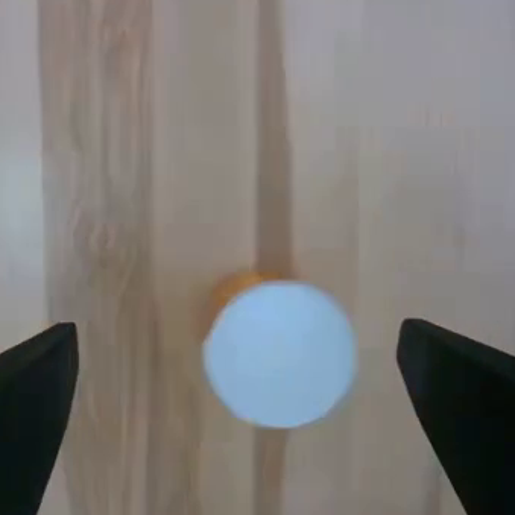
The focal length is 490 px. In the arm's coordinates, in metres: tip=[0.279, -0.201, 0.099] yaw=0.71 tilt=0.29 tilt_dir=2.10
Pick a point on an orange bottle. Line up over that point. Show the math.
Orange bottle: pixel (281, 353)
Spot straight below the gripper: (221, 315)
Gap right in the image ≈ 0.018 m
Gap up in the image ≈ -0.010 m
Image right, in the arm's axes = (cos(yaw), sin(yaw)) = (cos(0.71), sin(0.71)) = (0.758, 0.652)
Image up, in the arm's axes = (-sin(yaw), cos(yaw)) = (-0.652, 0.758)
Move = gap right * image right + gap up * image up = 0.018 * (0.758, 0.652) + (-0.010) * (-0.652, 0.758) = (0.020, 0.004) m
Target = tip + move = (0.279, -0.201) + (0.020, 0.004) = (0.299, -0.197) m
Length of the move = sqrt(0.020^2 + 0.004^2) = 0.02040 m
Already lined up (within 0.02 m)? 0.02040 >= 0.02, so no
